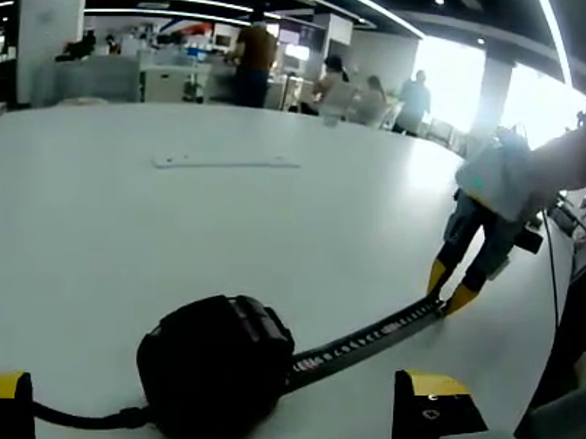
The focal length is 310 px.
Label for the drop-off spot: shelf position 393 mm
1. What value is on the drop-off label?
393 mm
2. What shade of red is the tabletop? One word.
White
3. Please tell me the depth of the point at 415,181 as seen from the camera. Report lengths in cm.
75.8cm
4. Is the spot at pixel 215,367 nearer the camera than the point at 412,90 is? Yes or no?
yes
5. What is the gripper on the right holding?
the end of the black tape
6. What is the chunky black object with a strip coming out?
It is a tape measure.
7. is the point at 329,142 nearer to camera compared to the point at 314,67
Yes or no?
yes
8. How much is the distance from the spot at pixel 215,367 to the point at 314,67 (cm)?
540.2cm
